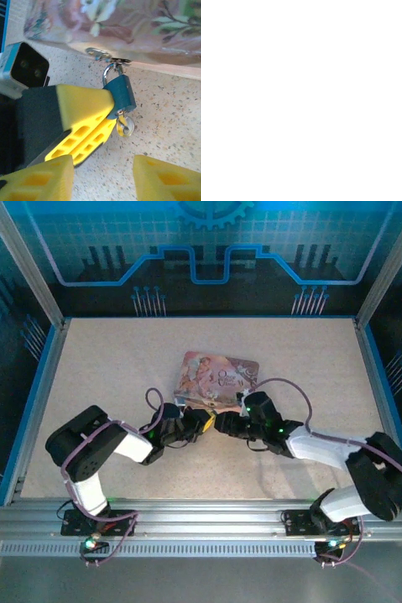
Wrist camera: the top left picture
For alignment with the small blue padlock at column 120, row 95, what lateral step should the arm take? Give it in metres. -> 0.012 to the right
How far in front of the end effector tip, along its axis, is the small blue padlock at column 120, row 95? Give it in metres. Leave out the unit. -> 0.037
